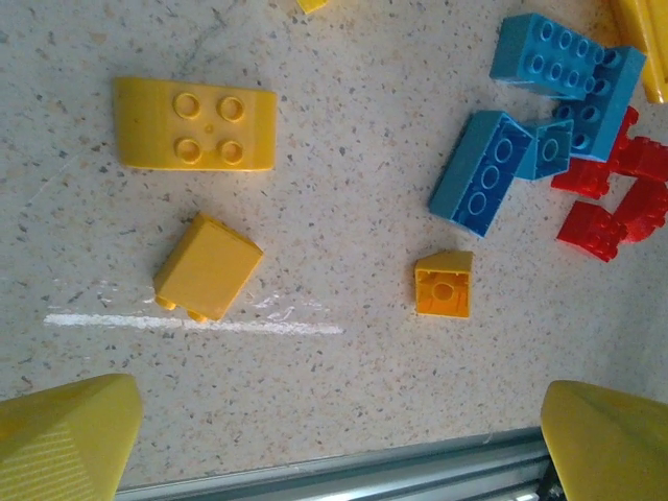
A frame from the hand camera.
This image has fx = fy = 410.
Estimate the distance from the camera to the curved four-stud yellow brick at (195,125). 15 cm
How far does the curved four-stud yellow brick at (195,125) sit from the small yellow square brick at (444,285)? 16 cm
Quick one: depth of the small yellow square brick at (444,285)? 24 cm
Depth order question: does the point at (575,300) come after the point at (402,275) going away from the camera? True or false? true
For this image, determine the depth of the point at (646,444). 6 cm
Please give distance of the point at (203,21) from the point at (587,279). 35 cm
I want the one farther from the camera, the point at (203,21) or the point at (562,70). the point at (562,70)
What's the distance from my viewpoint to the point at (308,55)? 18 cm
